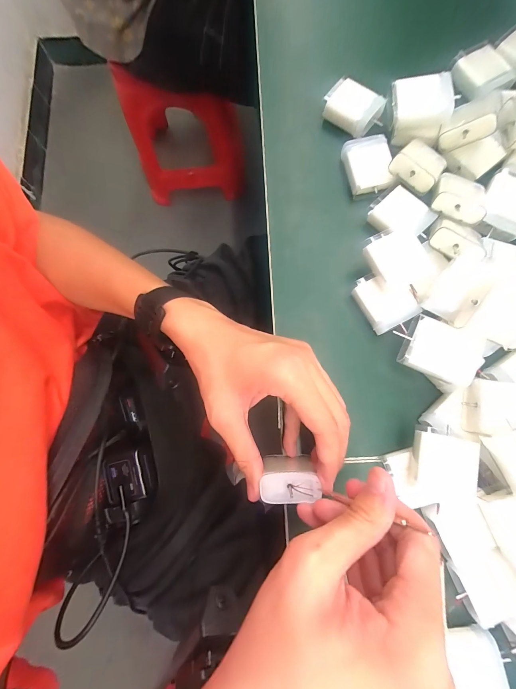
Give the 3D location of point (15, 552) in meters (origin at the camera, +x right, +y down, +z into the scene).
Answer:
(-0.181, 0.155, 0.217)

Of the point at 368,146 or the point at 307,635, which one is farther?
the point at 368,146

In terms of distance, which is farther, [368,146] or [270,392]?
[368,146]

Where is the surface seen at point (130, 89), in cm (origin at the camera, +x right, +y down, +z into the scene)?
(-33.7, -67.3, 77.0)

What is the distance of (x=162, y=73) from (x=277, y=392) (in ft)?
2.742

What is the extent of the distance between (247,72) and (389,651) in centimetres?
83.8

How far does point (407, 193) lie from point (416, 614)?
0.985 feet

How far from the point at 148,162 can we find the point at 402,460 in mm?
1196

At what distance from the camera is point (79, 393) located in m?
0.312

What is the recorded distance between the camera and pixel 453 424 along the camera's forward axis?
22.8 centimetres

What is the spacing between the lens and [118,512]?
320 millimetres

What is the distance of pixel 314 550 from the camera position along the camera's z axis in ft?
0.467

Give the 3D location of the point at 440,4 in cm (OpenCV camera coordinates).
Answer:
(31.5, -58.4, 50.1)

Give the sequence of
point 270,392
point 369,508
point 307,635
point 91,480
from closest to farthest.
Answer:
point 307,635
point 369,508
point 270,392
point 91,480

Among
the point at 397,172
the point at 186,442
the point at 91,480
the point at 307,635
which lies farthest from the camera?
the point at 186,442

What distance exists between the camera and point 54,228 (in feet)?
1.058

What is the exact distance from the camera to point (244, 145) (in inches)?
32.99

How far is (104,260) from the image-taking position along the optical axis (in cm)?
29.0

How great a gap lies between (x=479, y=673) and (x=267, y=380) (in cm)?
25.4

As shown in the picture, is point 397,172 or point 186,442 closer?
point 397,172

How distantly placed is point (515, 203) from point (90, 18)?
2.823 feet

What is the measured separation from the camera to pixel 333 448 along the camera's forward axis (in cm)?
18.9

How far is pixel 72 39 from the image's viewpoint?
116.8 cm
